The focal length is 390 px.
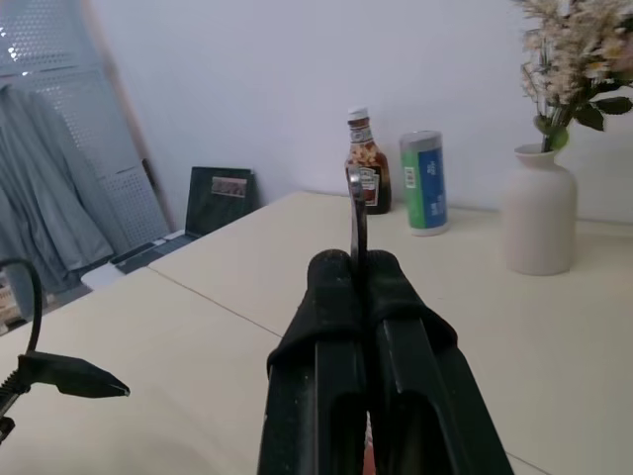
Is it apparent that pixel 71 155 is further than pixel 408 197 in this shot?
Yes

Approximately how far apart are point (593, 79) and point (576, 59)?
0.085ft

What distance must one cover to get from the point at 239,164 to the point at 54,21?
2.598ft

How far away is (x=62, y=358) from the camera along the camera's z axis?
0.862ft

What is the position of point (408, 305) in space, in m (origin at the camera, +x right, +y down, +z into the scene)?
(0.017, 0.012, 0.070)

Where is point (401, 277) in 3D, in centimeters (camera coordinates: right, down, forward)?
(1.9, 0.8, 8.3)

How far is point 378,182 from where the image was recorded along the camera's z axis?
671 mm

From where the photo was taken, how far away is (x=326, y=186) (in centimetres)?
85.7

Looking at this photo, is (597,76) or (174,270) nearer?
(597,76)

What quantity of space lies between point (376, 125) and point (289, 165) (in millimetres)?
273

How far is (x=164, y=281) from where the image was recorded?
631 millimetres

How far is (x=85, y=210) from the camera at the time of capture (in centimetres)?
130.8

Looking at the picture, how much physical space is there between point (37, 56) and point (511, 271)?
1.424 m

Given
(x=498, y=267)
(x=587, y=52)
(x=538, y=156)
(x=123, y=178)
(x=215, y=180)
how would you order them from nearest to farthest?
(x=587, y=52), (x=538, y=156), (x=498, y=267), (x=215, y=180), (x=123, y=178)

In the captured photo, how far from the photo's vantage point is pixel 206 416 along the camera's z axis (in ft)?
1.157

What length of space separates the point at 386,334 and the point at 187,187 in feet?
4.370

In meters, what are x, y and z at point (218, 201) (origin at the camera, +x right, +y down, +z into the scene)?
(-0.266, -0.107, 1.112)

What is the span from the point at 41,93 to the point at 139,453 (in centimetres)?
127.8

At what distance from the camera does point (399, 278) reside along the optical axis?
0.082 m

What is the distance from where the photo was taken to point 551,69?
0.354m

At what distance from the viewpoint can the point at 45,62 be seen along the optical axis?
47.27 inches

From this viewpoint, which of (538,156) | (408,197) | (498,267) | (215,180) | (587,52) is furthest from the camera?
(215,180)

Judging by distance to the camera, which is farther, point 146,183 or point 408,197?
point 146,183
